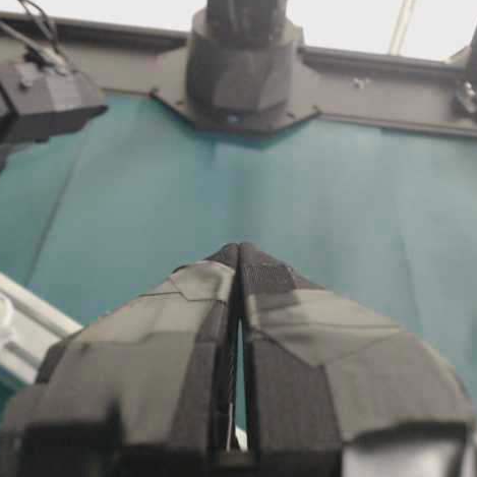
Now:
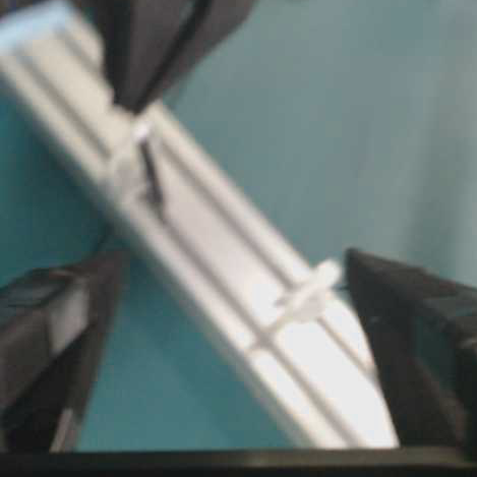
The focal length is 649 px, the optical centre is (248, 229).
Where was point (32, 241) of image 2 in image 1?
out of view
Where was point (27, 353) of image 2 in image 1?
on the gripper
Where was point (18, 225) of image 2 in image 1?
out of view
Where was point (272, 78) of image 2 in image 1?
[99, 251]
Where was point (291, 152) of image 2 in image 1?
[121, 296]
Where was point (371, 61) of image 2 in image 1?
[172, 222]
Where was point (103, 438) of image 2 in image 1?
out of view
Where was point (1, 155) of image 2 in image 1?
out of view
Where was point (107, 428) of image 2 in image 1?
out of view
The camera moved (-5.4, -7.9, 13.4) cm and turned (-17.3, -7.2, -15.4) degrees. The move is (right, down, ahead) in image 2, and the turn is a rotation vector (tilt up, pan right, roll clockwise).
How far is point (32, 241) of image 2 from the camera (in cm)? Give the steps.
Match in image 1: out of view, so can't triangulate
Depth by eye ≈ 34.7 cm
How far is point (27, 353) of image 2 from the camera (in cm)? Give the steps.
Match in image 1: it moves with the camera, so can't triangulate
Depth by eye ≈ 10.1 cm
